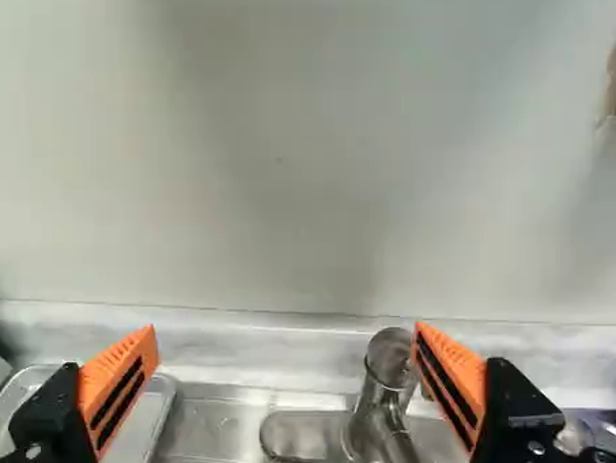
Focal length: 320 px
depth of the point at column 162, row 395:
15.6 in
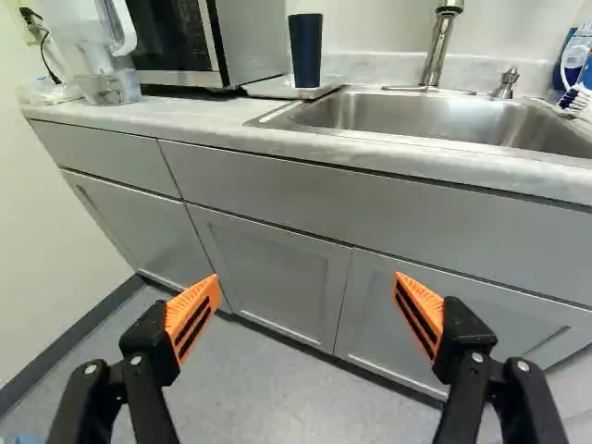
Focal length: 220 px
depth of the dark cup at pixel column 305, row 51:
22.1 in
